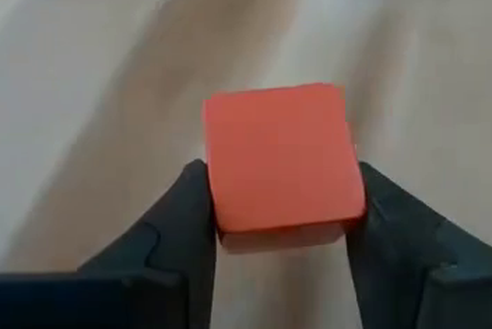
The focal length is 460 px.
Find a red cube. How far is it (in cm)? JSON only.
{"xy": [283, 161], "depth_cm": 9.1}
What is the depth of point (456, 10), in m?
0.187
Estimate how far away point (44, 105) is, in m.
0.143
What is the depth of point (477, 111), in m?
0.167
